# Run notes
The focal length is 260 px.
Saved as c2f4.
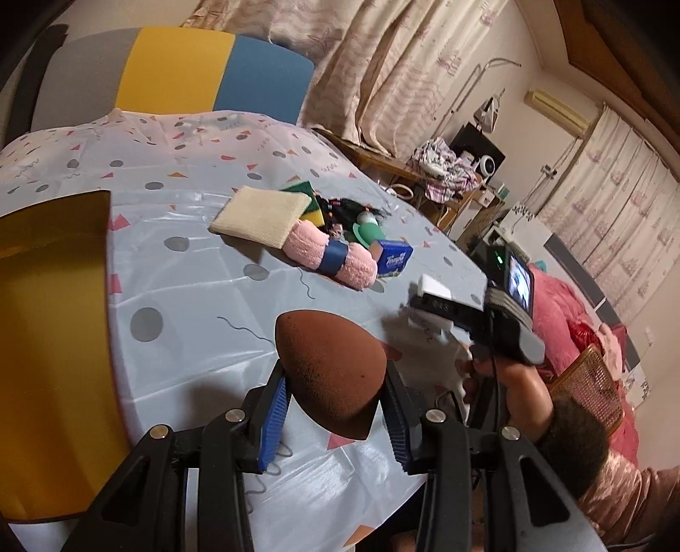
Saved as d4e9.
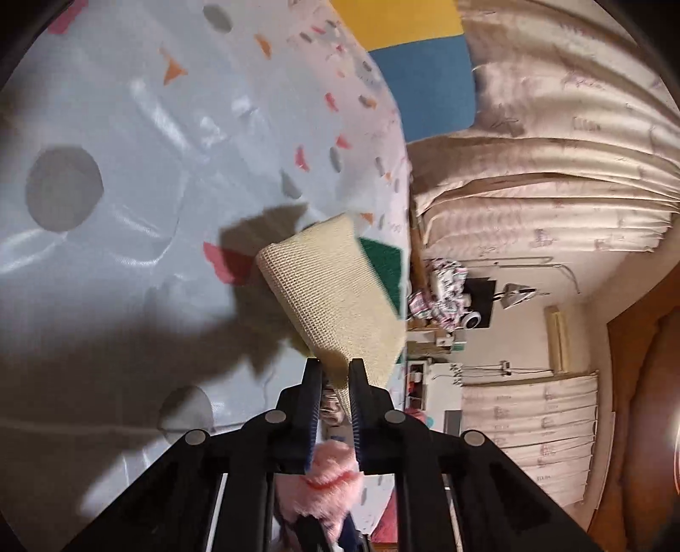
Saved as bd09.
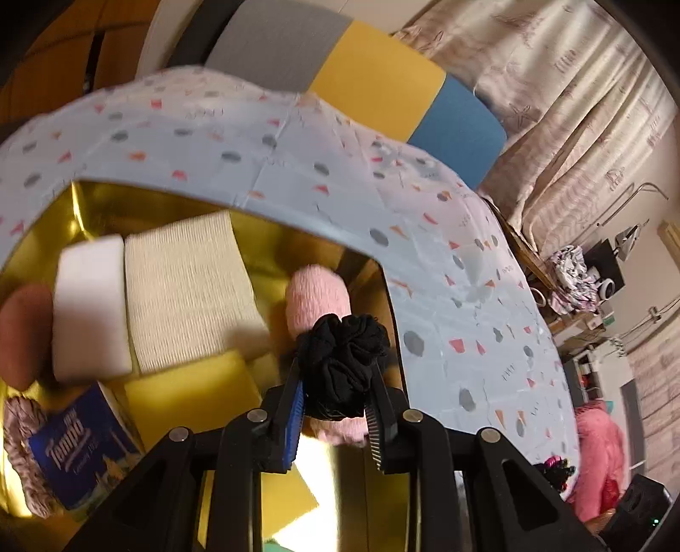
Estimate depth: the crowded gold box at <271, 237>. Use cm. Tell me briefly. I'd say 19.3 centimetres.
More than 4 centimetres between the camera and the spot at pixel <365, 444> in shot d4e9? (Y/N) Y.
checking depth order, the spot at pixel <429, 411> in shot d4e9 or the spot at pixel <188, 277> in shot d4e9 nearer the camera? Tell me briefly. The spot at pixel <188, 277> in shot d4e9 is the nearer one.
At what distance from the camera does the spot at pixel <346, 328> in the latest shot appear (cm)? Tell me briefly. It's about 11.7 centimetres away.
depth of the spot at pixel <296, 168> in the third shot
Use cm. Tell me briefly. It's about 35.3 centimetres away.
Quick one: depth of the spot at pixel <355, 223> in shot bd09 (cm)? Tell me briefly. About 33.3 centimetres.
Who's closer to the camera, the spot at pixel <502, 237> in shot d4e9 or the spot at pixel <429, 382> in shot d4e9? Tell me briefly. The spot at pixel <502, 237> in shot d4e9, I think.
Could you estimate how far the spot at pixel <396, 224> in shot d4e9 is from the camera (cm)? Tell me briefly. Its depth is about 50.2 centimetres.
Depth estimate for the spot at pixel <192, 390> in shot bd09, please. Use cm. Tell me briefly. Looks like 11.1 centimetres.
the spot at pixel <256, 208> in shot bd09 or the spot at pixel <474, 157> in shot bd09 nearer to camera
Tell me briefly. It's the spot at pixel <256, 208> in shot bd09.
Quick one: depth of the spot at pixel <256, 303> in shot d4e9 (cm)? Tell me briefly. 14.3 centimetres or so.
